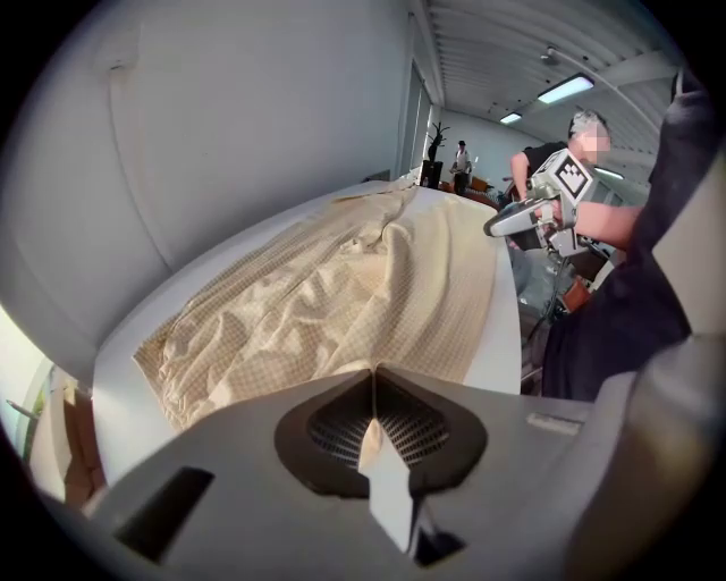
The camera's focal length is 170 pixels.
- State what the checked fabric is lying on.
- The checked fabric is lying on a white table.
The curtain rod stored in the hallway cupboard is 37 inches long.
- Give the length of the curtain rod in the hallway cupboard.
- The curtain rod is 37 inches long.
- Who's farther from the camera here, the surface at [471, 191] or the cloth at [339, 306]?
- The surface at [471, 191].
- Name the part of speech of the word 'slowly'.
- The word 'slowly' is an adverb.
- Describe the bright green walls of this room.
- The walls are not bright green; they look white or pale grey.
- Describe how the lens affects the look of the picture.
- The wide fisheye lens bends straight lines and leaves dark, rounded corners.
